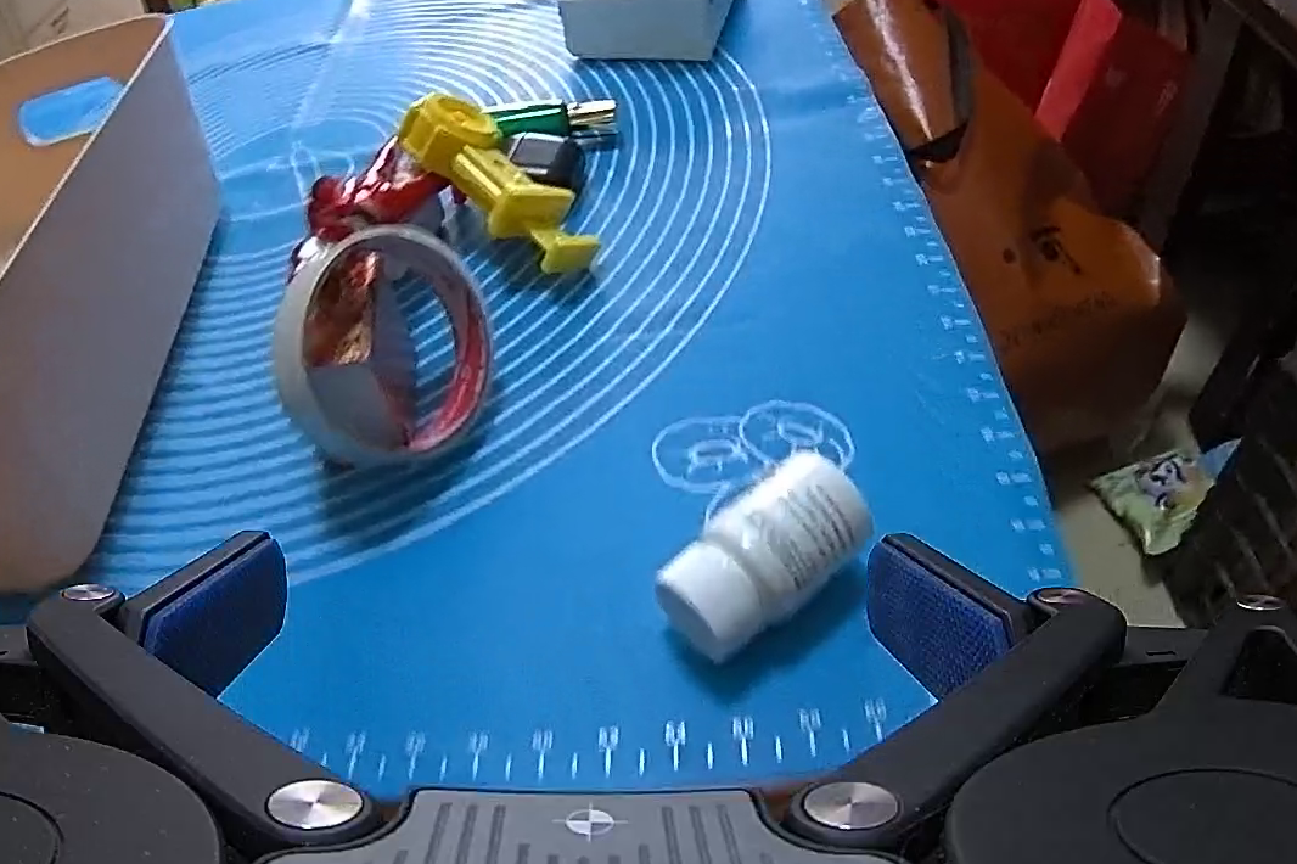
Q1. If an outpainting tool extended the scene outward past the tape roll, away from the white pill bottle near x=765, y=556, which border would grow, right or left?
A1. left

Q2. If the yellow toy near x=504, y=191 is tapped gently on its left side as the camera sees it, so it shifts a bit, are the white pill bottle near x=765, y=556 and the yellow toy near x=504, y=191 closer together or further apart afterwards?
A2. closer together

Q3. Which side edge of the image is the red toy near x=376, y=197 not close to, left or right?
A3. right

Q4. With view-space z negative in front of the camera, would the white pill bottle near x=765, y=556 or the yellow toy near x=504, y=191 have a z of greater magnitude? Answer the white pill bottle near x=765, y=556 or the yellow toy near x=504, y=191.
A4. the yellow toy

